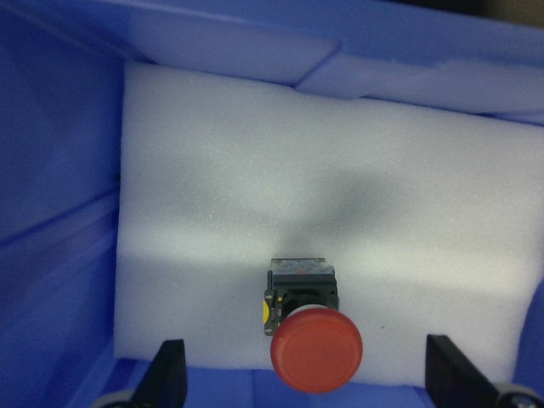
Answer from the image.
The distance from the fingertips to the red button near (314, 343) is 0.5 centimeters.
